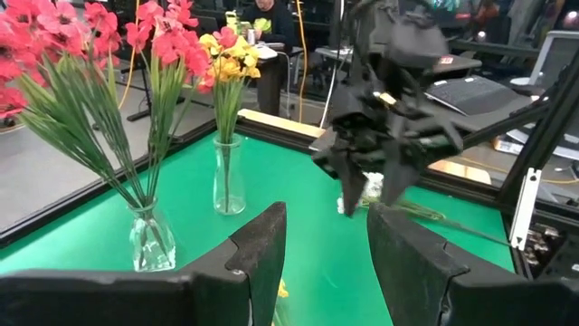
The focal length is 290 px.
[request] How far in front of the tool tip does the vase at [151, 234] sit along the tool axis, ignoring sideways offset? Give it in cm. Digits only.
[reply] 24.7
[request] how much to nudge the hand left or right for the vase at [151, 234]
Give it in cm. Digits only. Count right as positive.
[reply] -20.4
